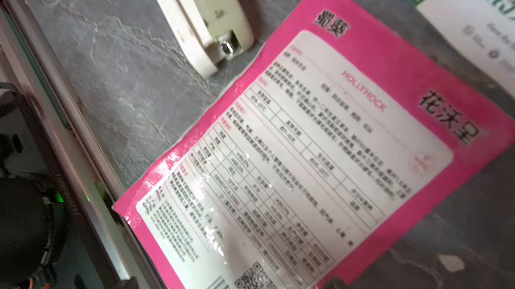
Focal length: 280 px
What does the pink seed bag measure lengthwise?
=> approx. 17.3 cm
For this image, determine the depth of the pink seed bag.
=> approx. 13.9 cm
